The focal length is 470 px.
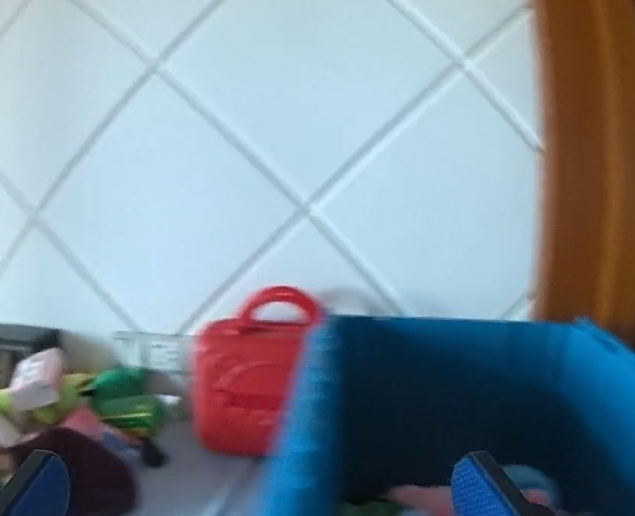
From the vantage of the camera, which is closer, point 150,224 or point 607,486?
point 607,486

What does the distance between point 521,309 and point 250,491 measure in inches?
24.10

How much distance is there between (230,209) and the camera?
875 millimetres

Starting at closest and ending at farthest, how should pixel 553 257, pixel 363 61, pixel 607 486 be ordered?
pixel 607 486
pixel 553 257
pixel 363 61

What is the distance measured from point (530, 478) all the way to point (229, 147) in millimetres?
736

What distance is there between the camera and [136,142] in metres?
0.867

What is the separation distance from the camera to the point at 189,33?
83.3 cm

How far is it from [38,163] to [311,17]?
651 millimetres

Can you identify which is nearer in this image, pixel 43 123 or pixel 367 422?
pixel 367 422

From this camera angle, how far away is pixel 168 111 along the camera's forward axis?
0.856 m

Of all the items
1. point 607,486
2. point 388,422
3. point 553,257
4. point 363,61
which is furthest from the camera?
point 363,61

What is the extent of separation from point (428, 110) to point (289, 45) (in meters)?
0.286

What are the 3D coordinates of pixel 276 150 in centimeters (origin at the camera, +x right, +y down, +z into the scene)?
(-7.4, -20.3, 85.7)

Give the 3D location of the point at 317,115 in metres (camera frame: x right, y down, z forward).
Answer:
(0.005, -0.266, 0.844)

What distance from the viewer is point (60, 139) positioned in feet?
2.857

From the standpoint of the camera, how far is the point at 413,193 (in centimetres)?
85.2

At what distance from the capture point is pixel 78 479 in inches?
22.23

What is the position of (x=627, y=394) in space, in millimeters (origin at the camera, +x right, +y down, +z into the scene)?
(372, 144, 445)

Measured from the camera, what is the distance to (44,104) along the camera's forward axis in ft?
2.829

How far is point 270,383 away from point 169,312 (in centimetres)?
29.7

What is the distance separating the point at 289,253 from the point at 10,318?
0.689 metres

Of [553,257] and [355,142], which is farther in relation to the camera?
[355,142]

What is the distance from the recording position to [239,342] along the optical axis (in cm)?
73.6
